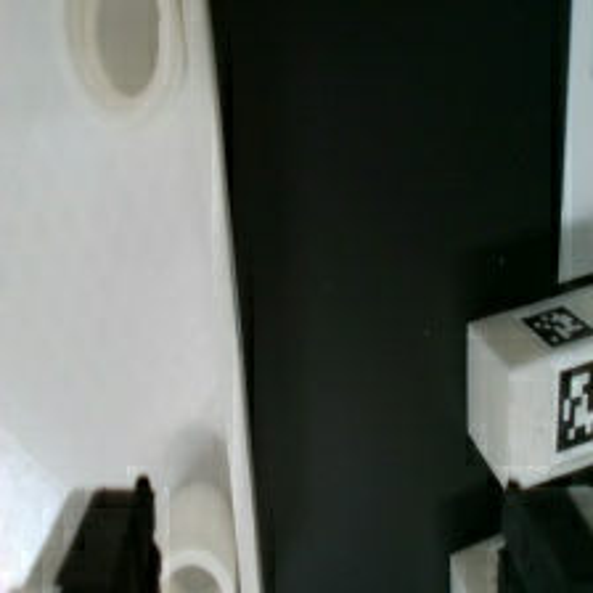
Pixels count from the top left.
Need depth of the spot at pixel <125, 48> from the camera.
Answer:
approx. 13.9 cm
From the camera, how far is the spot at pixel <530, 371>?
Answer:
approx. 15.4 cm
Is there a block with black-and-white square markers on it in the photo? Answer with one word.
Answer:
Yes
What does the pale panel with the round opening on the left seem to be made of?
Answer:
It seems to be made of plastic.
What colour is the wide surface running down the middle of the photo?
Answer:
The wide surface down the middle is black.
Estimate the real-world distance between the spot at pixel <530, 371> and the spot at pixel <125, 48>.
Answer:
approx. 15.6 cm
